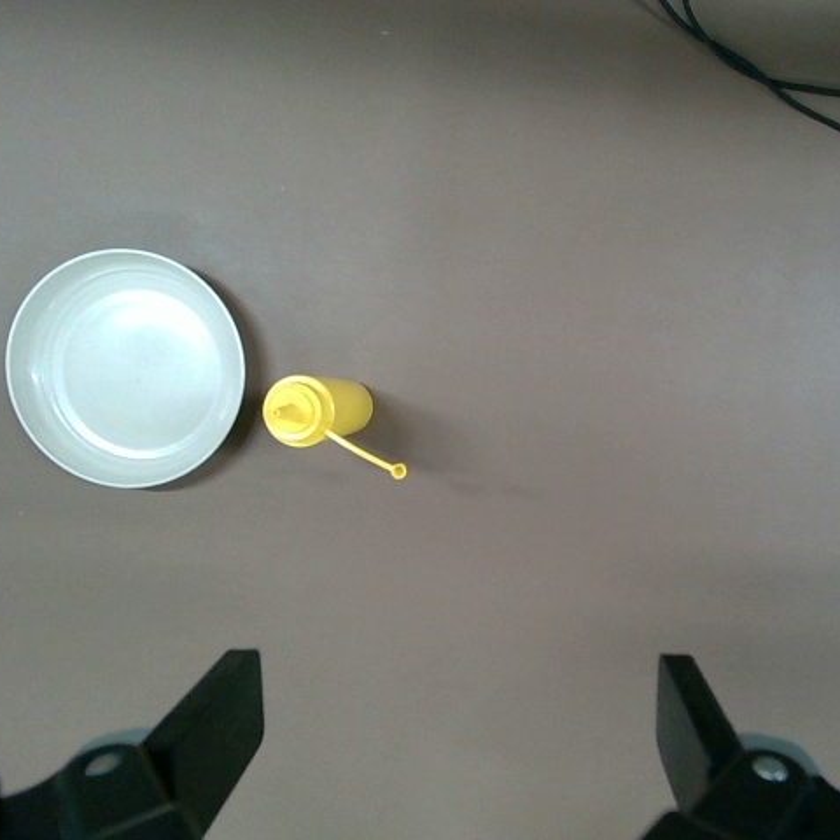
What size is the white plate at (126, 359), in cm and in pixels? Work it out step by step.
True size ≈ 19.9 cm
Edges: (6, 369), (244, 369)
Size in the image = 244 - 6 = 238 px
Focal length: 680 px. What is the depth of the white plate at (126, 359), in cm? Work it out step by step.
Distance = focal length × true size / size in the image = 680 × 19.9 / 238 = 56.9 cm
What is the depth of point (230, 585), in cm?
59.6
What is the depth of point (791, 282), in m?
0.585
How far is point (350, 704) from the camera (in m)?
0.603
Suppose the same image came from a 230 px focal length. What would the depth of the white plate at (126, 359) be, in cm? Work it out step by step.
Distance = focal length × true size / size in the image = 230 × 19.9 / 238 = 19.2 cm
